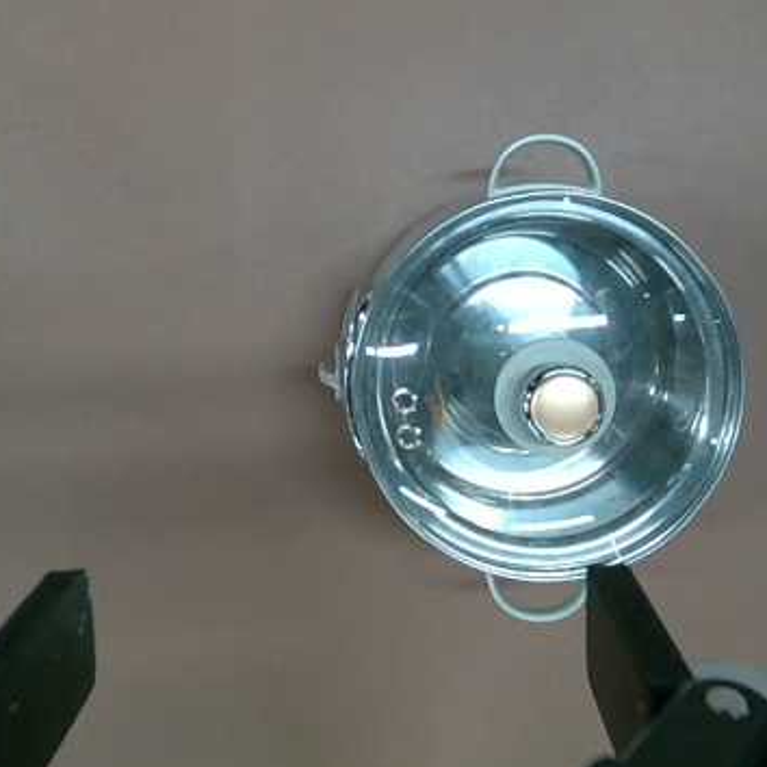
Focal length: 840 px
Relative to the gripper, the pot at column 531, row 371 is on the right.
In this image, the depth of the pot at column 531, row 371 is roughly 468 millimeters.
